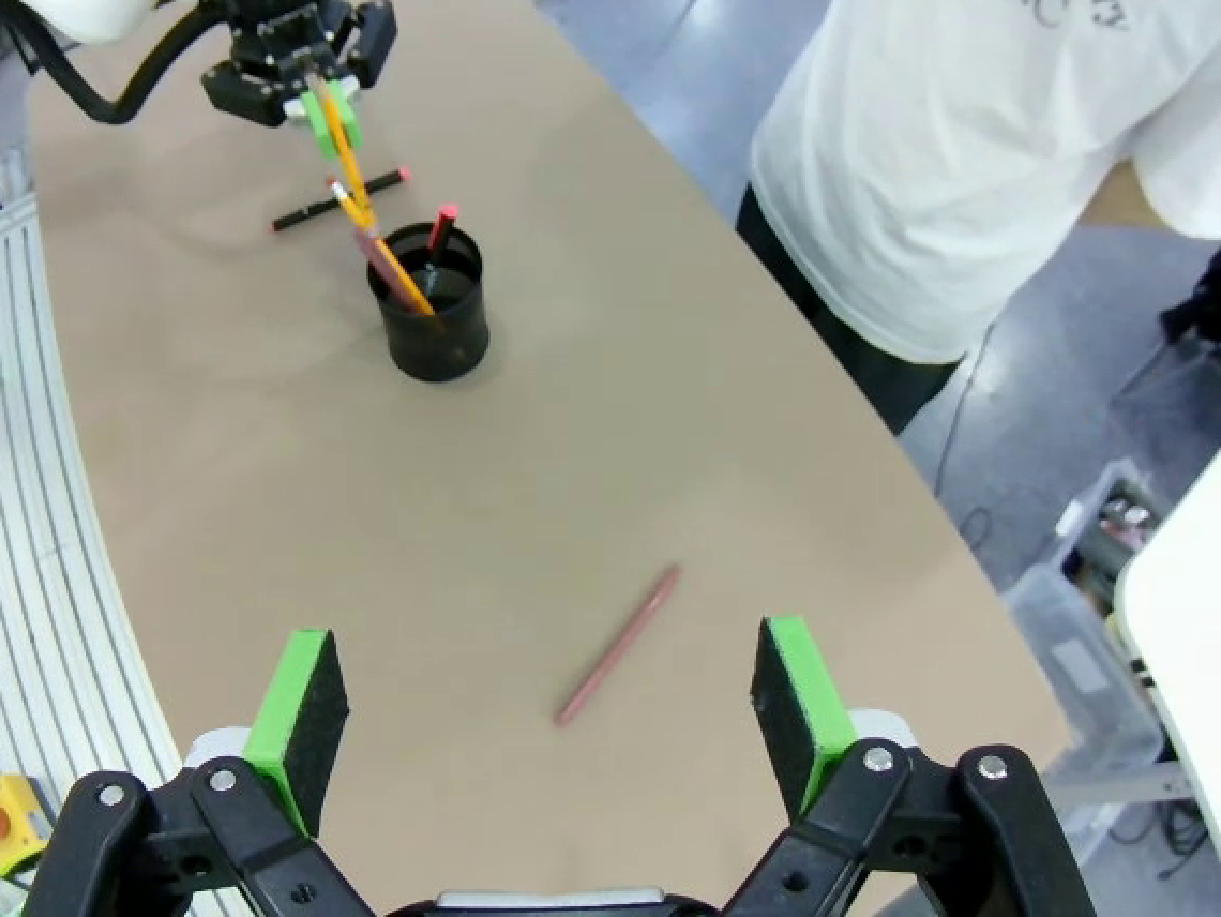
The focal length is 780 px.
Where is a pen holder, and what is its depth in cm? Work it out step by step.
Location: (442, 348)
Edge pixels: (420, 223), (434, 379)
Size in pixels = √((434 − 420)² + (379 − 223)²) = 157 px
Actual size ≈ 12.0 cm
Depth = focal length × actual size ÷ size in pixels = 780 × 12.0 ÷ 157 = 59.6 cm
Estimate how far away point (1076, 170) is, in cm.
51.1
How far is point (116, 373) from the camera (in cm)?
61.1
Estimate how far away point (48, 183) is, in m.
0.706
